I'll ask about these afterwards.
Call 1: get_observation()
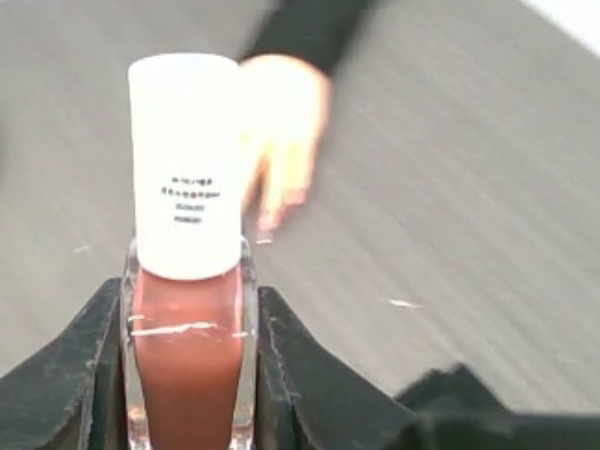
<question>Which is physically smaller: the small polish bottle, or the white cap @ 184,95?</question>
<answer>the white cap</answer>
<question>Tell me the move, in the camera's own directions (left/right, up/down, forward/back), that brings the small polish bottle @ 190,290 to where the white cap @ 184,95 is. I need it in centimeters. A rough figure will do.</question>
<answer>left 0 centimetres; up 3 centimetres; back 1 centimetre</answer>
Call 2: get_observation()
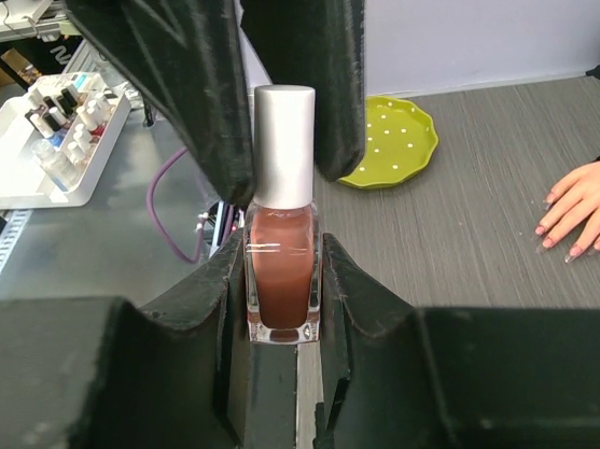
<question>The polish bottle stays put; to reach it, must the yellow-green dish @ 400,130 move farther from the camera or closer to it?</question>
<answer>closer</answer>
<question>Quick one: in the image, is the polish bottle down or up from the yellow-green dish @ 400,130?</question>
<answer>down</answer>
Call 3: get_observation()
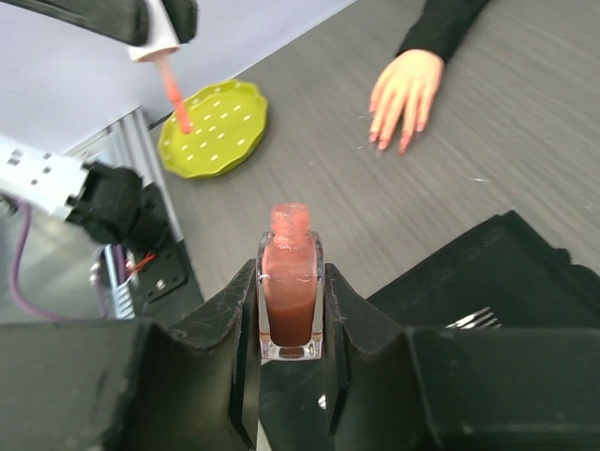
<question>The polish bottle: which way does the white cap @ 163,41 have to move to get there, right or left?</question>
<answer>right</answer>
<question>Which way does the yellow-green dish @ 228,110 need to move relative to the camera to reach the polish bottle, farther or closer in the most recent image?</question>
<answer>closer</answer>
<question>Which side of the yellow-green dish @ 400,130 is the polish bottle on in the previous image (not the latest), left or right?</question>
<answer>left</answer>
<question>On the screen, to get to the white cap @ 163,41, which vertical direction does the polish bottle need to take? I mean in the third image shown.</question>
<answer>up</answer>
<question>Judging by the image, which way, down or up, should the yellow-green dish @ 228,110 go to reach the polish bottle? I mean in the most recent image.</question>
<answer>down</answer>
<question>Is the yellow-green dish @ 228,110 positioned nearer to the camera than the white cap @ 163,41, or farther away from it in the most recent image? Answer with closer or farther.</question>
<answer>farther</answer>
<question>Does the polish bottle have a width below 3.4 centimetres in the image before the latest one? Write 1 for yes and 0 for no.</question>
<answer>1</answer>
